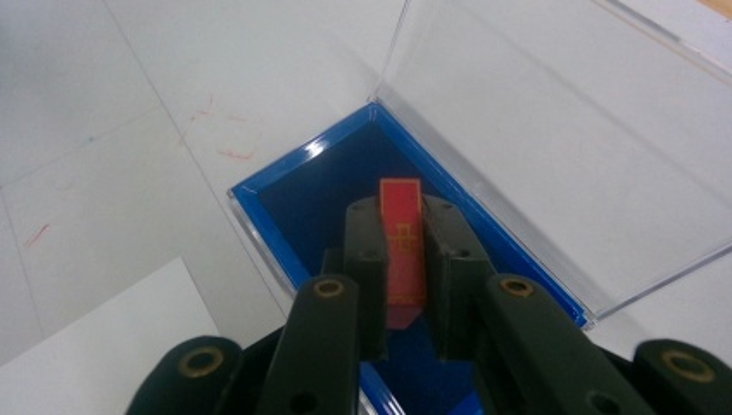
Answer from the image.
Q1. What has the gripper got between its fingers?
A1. A red block with gold markings

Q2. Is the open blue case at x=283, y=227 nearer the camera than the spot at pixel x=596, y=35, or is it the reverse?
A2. Looks like the open blue case at x=283, y=227.

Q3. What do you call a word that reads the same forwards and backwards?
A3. It's called a palindrome, and "level" is one example.

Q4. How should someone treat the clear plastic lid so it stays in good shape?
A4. Move it gently by its edges and avoid forcing it, since clear plastic can scratch or crack.

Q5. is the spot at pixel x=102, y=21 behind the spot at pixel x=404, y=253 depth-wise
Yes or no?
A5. Yes

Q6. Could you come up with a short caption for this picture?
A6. A dark robot gripper holds a red block above an open blue case on a white surface.

